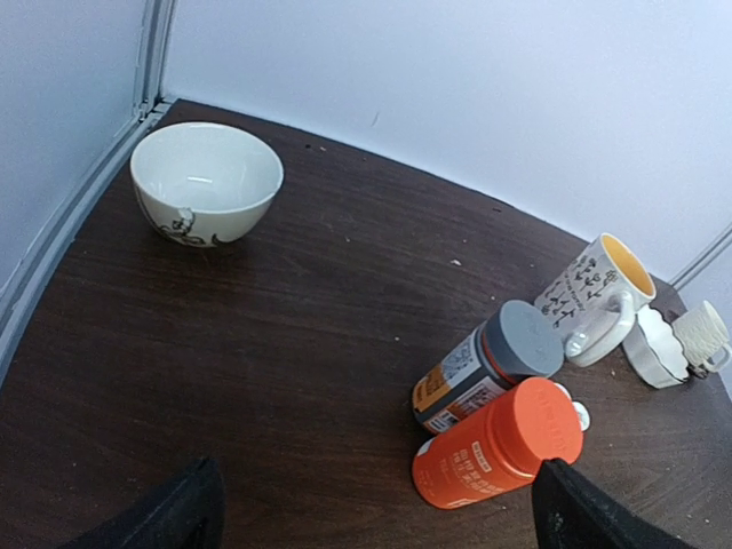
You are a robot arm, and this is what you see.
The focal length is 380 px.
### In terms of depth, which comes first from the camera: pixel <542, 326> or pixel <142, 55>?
Pixel <542, 326>.

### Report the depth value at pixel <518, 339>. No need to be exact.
Around 8 in.

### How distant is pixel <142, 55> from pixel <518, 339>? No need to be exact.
Around 20 in.

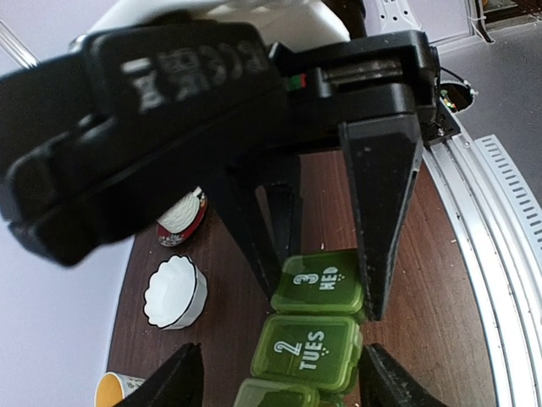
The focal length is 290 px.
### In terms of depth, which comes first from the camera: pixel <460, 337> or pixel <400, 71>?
Pixel <400, 71>.

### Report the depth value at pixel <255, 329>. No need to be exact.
Around 15 in.

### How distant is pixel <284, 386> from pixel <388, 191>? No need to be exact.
Around 3 in.

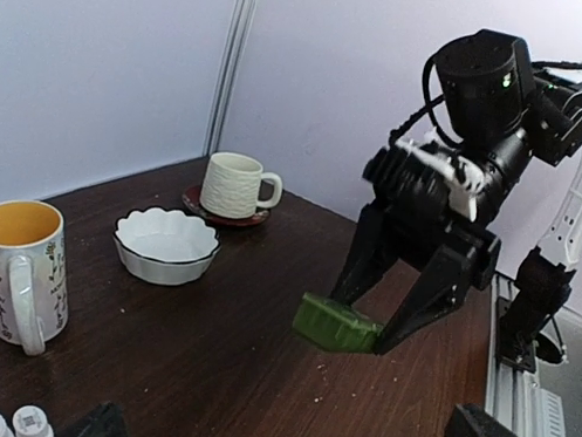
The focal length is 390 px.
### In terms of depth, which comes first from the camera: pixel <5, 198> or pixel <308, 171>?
Pixel <5, 198>.

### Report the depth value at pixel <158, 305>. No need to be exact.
Around 17 in.

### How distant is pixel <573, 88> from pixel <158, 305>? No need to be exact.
Around 19 in.

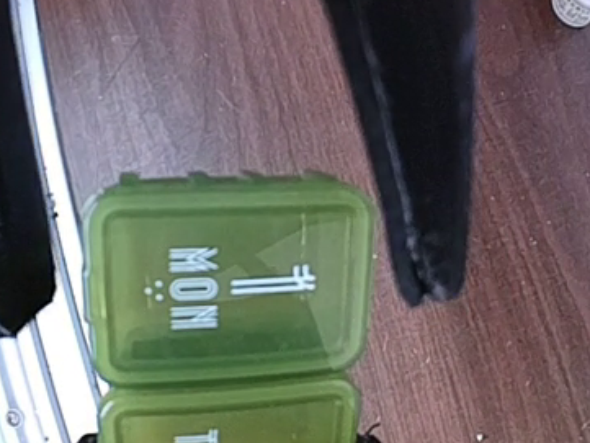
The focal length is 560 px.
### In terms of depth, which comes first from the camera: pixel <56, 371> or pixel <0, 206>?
Pixel <0, 206>.

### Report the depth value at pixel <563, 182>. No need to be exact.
Around 12 in.

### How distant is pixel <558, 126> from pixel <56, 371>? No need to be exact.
Around 13 in.

